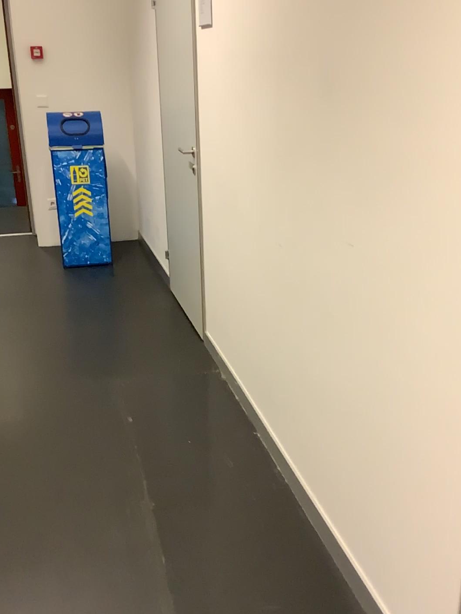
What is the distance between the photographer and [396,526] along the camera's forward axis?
1708mm

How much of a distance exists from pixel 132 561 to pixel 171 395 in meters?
1.11

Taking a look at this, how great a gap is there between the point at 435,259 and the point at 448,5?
48 centimetres

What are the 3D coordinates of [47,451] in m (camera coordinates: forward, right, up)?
(2.71, -0.72, -0.57)

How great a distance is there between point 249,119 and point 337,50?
0.80 meters

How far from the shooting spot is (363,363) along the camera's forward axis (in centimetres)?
179

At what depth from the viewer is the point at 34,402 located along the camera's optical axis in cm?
309

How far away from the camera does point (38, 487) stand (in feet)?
8.17

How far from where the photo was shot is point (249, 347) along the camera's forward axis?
284cm

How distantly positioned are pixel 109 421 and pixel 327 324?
130 centimetres

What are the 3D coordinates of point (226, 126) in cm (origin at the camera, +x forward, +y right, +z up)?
(279, -2, 74)

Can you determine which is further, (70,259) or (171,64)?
(70,259)

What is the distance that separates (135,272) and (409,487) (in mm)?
3519

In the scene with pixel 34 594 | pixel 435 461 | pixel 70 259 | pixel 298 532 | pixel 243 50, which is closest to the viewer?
pixel 435 461

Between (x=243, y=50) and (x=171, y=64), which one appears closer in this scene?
(x=243, y=50)

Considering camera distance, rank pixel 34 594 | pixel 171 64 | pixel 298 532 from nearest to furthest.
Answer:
pixel 34 594
pixel 298 532
pixel 171 64

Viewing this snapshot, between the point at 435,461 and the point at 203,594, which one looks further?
the point at 203,594

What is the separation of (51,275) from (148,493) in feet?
9.09

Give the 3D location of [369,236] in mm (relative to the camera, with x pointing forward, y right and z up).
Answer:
(1668, 338, 171)

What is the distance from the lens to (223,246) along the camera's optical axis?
10.0ft

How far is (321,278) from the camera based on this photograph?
2008mm

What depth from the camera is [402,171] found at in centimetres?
148

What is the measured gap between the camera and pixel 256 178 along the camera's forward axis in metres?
2.51
